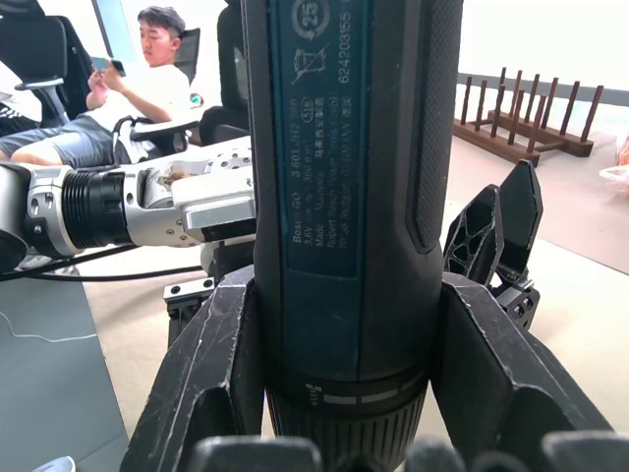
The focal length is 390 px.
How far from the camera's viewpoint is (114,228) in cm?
26.6

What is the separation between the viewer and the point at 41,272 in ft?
0.954

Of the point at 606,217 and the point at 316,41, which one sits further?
the point at 606,217

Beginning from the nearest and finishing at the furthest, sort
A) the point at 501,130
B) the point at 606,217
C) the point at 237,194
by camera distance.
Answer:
the point at 237,194
the point at 606,217
the point at 501,130

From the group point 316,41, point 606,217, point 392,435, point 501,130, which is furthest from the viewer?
point 501,130

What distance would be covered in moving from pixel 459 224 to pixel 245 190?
116 mm

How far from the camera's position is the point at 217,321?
2.69 inches

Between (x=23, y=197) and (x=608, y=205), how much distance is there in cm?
53.6

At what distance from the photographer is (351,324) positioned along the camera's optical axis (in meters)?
0.069

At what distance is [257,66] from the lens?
0.063m

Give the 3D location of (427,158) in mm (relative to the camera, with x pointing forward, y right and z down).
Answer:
(63, 18, -12)

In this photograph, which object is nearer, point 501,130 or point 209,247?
point 209,247

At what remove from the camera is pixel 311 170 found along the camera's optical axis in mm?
63

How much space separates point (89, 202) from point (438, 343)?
258mm

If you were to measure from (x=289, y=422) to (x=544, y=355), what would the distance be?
2.08 inches

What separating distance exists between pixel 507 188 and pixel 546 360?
186 millimetres

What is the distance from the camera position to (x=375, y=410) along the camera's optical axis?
7.5 cm

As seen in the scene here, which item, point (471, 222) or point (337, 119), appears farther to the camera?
point (471, 222)

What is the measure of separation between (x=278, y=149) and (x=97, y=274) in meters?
0.365

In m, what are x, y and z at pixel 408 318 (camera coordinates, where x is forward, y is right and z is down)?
(0.070, 0.017, 0.016)

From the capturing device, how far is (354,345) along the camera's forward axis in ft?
0.230

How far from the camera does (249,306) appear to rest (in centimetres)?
7.3

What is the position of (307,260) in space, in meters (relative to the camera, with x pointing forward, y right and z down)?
(0.067, -0.001, 0.005)
